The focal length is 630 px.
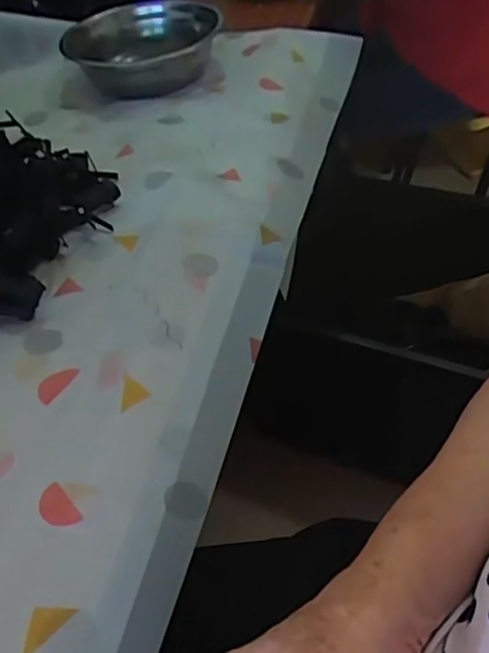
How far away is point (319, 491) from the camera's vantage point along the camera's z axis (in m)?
1.012

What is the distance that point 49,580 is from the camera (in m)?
0.355

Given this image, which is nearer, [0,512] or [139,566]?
[139,566]

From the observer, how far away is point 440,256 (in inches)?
47.35

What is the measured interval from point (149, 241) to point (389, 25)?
0.566 m

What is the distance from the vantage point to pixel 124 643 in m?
0.329

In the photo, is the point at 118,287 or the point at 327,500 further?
the point at 327,500

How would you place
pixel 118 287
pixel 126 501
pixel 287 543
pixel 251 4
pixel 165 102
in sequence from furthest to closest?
pixel 251 4, pixel 165 102, pixel 118 287, pixel 287 543, pixel 126 501

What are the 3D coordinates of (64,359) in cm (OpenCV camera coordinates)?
(-14.3, 2.7, 49.5)

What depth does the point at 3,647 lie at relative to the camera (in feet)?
1.077

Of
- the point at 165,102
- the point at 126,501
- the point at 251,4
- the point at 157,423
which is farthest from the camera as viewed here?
the point at 251,4

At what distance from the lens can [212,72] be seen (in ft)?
2.760

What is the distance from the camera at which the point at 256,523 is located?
0.998 metres

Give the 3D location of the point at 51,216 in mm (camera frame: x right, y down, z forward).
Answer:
(-183, -102, 615)

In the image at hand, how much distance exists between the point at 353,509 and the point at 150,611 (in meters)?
0.726

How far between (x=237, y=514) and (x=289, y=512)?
0.290ft

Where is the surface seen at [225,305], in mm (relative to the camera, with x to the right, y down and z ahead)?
(-16, -16, 527)

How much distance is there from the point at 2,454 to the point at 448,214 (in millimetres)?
931

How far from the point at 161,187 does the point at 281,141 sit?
0.159m

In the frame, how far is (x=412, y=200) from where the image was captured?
43.69 inches

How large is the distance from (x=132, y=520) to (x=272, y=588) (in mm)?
164

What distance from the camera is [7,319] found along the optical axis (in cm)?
53.5
